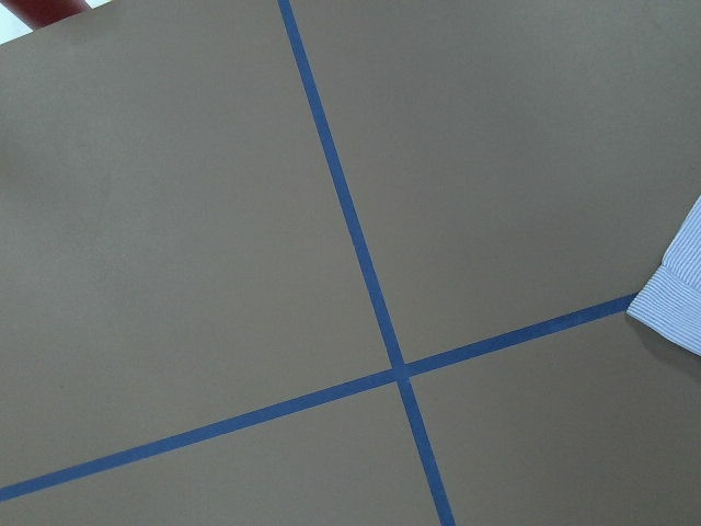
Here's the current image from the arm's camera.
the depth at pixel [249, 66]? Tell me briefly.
Roughly 44.0 cm.

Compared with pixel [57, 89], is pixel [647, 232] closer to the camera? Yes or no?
yes

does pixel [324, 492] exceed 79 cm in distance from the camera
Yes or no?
no

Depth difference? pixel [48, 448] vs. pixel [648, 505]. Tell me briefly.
Roughly 5.8 cm farther from the camera.

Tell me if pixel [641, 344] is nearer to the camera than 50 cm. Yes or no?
yes

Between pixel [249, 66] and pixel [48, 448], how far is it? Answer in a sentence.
I'd say 35.6 cm.

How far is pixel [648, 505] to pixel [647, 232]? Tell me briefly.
Straight line: 19.2 cm.

